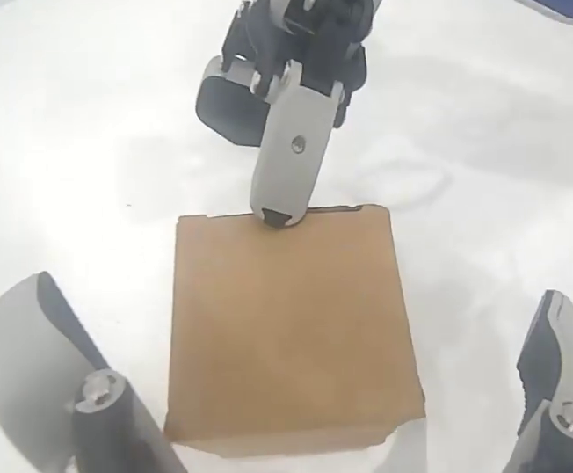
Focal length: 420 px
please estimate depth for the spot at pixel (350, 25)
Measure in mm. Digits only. 143
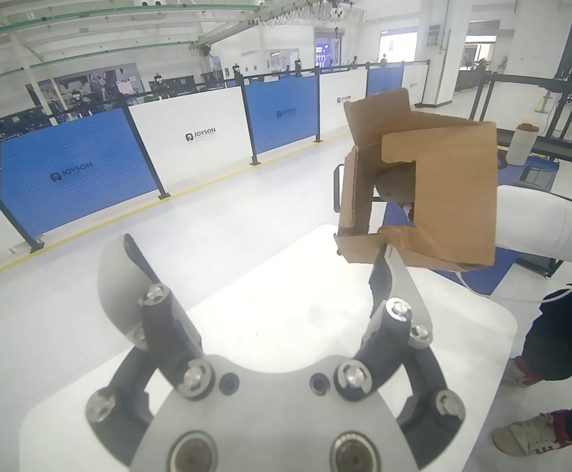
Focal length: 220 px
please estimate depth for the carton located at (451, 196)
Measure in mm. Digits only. 120
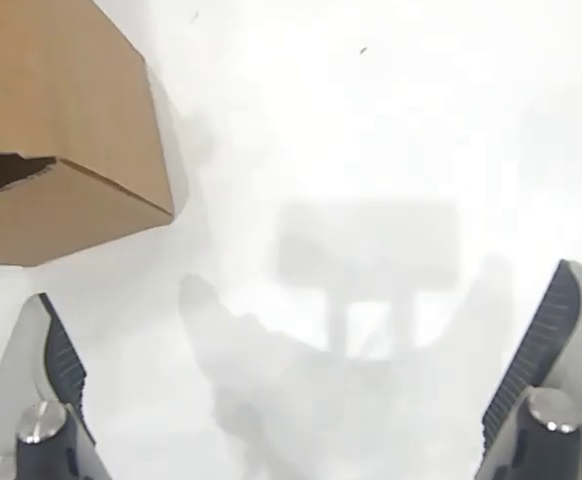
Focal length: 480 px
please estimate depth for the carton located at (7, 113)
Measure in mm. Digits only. 124
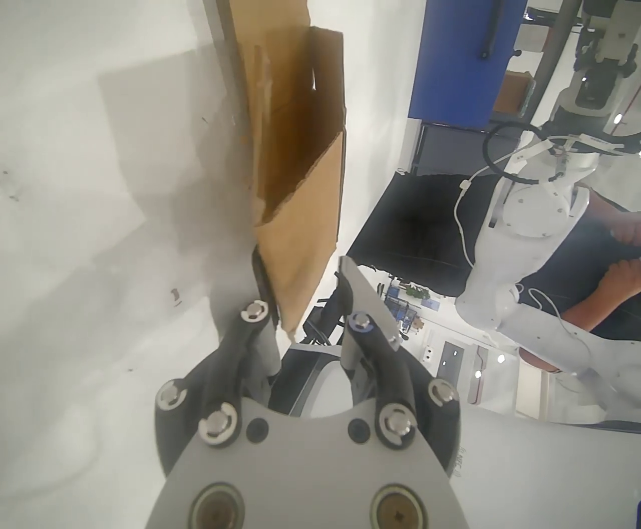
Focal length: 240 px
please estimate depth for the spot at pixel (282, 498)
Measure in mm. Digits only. 46
